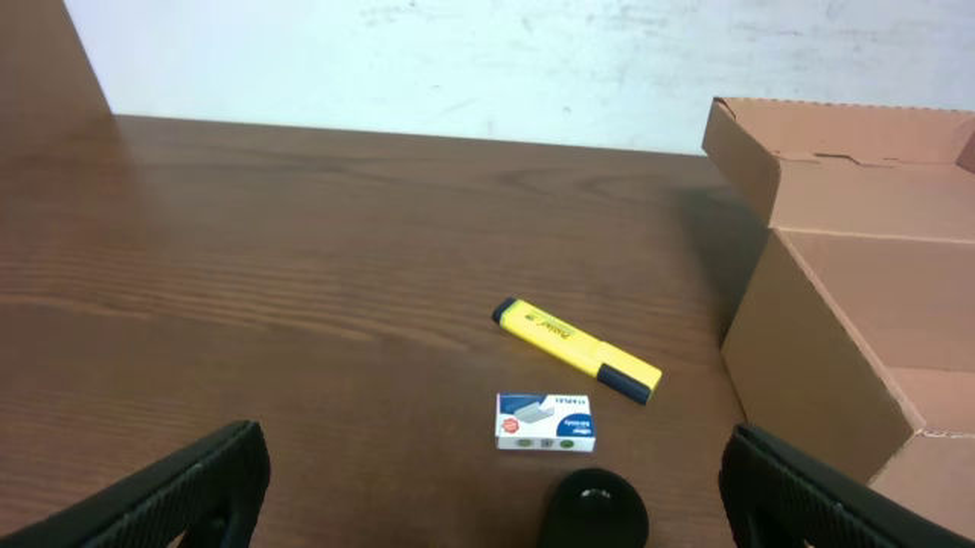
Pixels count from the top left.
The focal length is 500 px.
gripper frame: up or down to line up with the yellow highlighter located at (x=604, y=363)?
down
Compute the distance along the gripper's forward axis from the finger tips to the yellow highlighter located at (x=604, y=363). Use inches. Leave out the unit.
7.1
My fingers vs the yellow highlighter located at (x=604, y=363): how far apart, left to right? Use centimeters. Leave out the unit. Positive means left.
-7.0
